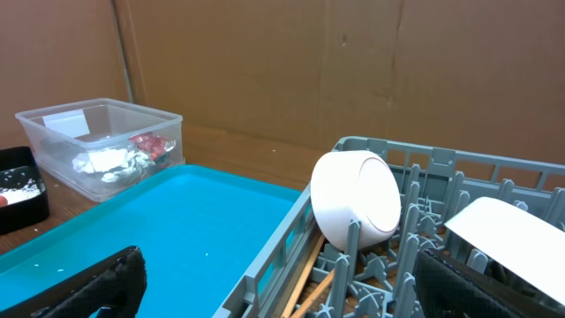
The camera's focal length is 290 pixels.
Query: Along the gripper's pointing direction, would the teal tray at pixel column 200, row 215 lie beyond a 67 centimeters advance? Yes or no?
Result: no
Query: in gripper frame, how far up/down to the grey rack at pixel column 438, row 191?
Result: 15.8 centimeters down
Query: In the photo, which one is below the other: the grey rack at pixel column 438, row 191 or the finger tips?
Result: the finger tips
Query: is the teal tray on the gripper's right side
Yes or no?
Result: no
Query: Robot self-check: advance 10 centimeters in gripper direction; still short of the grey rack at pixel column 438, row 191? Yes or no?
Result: yes
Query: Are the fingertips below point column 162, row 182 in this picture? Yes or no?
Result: yes
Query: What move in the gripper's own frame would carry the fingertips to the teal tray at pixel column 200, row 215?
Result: 12.2 centimeters to the left, then 18.9 centimeters down, then 28.8 centimeters forward
